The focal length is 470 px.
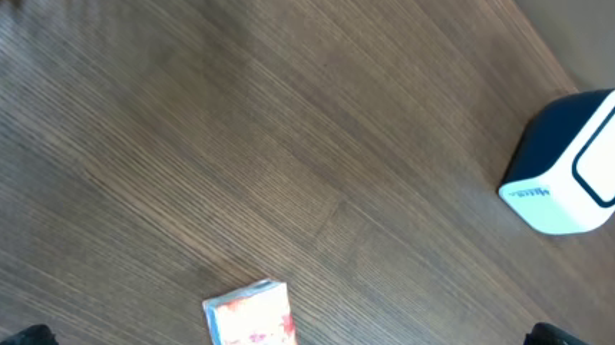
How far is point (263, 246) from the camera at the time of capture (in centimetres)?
32.8

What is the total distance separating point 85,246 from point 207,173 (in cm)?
8.8

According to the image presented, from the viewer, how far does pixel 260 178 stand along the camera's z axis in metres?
0.331

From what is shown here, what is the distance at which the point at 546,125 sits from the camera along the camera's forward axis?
0.443m

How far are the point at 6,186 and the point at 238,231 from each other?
14.2 cm

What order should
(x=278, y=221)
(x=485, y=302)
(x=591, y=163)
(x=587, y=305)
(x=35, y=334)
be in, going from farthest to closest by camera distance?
(x=587, y=305), (x=485, y=302), (x=591, y=163), (x=278, y=221), (x=35, y=334)

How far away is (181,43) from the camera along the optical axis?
310 mm

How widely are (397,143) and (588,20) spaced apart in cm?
25.0

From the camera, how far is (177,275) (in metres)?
0.298

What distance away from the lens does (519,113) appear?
46.9 centimetres

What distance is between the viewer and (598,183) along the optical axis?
16.16 inches

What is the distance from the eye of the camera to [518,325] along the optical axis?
17.75 inches

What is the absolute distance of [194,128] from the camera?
31.0 centimetres

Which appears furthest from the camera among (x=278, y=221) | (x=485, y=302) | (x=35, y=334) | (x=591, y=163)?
(x=485, y=302)

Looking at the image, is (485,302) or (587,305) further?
(587,305)

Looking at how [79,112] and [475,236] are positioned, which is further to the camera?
[475,236]

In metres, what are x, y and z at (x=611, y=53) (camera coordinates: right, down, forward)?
(0.310, -0.121, 0.483)

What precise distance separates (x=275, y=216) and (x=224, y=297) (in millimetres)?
68

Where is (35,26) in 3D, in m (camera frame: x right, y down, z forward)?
(-0.159, -0.086, 0.268)

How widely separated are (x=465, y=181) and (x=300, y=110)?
17.6cm

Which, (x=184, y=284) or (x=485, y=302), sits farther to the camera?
(x=485, y=302)

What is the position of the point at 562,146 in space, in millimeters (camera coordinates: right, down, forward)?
(217, -22, 400)

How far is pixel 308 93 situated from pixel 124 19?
0.138m
